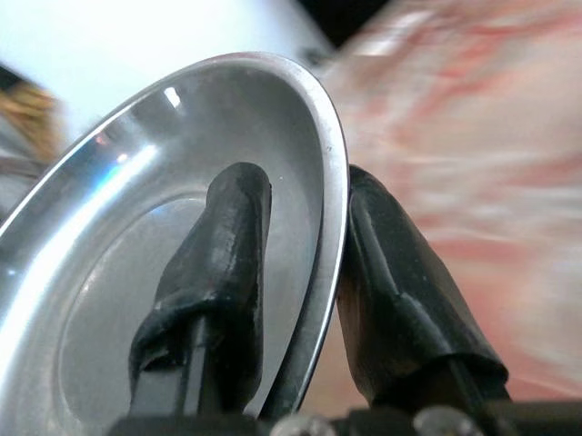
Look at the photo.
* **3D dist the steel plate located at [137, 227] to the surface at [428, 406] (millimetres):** 162
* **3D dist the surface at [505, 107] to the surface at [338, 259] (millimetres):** 255
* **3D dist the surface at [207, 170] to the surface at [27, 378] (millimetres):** 123
